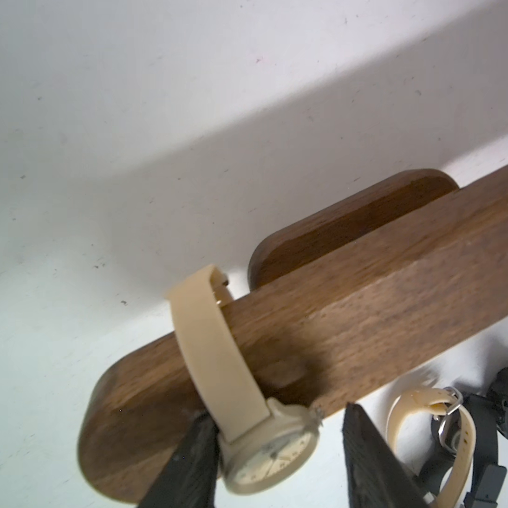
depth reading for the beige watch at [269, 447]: 3.2in.
